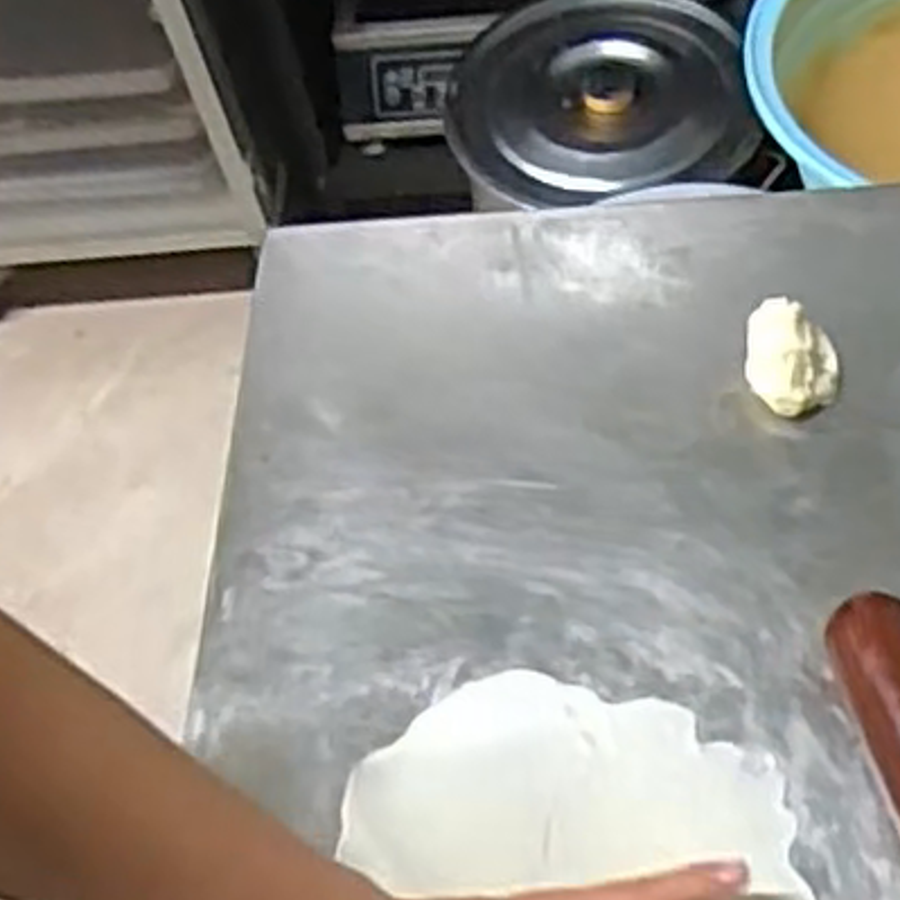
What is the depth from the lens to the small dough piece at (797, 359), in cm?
68.2
